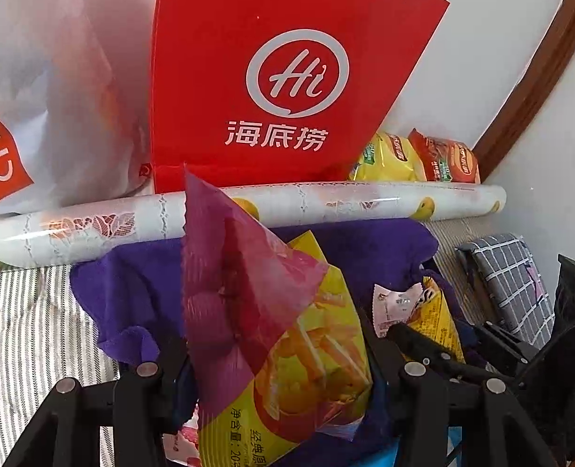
Tell me how far into the scene the patterned roll at (332, 200) sits, measured from the camera.
276 millimeters
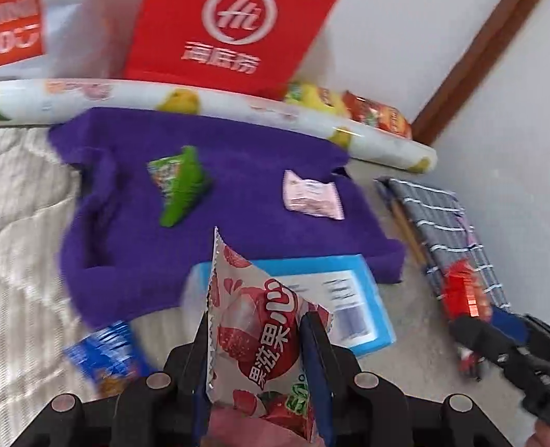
Tell me how far into the scene the strawberry jelly packet at (261, 346) sits, measured from the camera.
104 millimeters
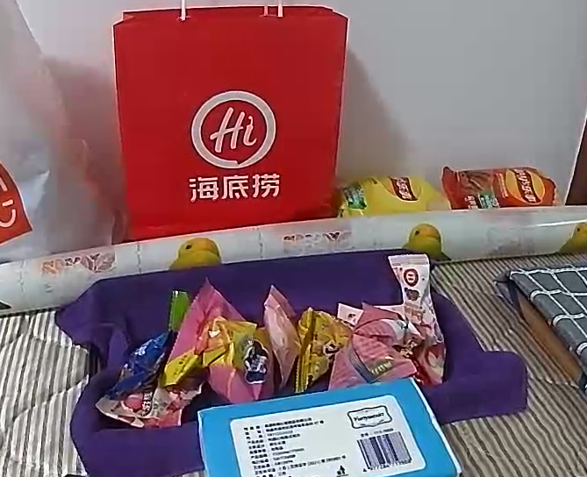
Tell me how far into the scene the purple towel at (483, 380) sits, measured from the camera.
405 millimeters
